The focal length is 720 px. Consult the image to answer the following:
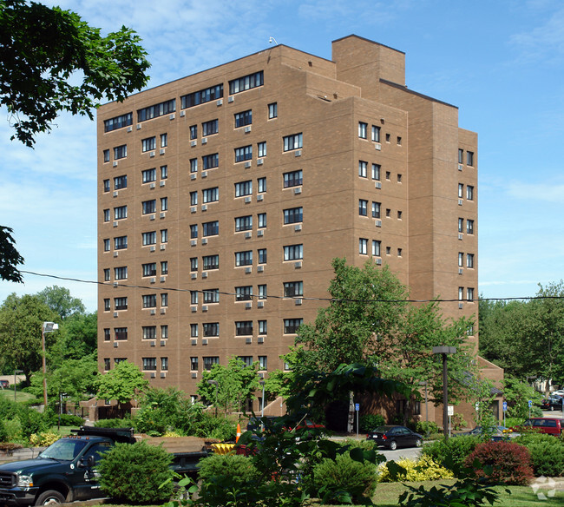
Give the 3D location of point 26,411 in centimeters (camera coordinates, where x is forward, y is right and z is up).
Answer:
(4584, -1630, -1004)

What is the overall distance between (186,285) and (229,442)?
153ft

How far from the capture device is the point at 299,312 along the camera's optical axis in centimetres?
6181

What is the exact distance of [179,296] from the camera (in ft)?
241

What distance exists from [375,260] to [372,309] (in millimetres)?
7277

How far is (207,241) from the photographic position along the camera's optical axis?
70.8m

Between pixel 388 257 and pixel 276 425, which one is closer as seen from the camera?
pixel 276 425

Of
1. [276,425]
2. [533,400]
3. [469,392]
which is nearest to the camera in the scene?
[276,425]

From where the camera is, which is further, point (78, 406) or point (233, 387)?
point (78, 406)

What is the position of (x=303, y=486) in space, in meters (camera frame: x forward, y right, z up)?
(6.62, 0.20, -2.15)

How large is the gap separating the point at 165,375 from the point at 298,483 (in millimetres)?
69150

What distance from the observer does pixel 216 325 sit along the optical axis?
69750 mm

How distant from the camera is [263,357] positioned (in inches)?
2539

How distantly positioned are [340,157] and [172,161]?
72.8 ft

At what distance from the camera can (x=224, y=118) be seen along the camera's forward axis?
228ft

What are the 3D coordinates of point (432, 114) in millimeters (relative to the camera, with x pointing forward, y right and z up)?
(63125, 13221, 12231)

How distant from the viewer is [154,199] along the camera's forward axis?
7644cm

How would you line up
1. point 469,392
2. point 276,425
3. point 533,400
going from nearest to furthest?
point 276,425, point 469,392, point 533,400

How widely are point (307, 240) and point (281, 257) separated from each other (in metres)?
3.41

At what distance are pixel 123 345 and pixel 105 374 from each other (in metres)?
4.09

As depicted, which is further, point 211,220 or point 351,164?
point 211,220

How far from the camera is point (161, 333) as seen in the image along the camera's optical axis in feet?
247

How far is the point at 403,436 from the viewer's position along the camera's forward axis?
153 ft
